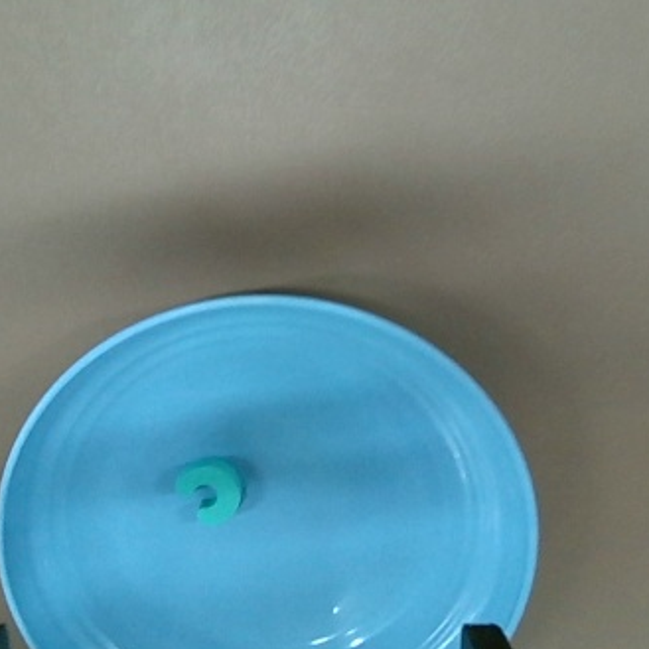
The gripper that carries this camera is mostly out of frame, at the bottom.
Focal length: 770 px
sideways alignment to the blue plate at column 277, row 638 - 0.6 centimetres right
forward gap from the jaw tips along the tool axis to the blue plate - 13.8 centimetres
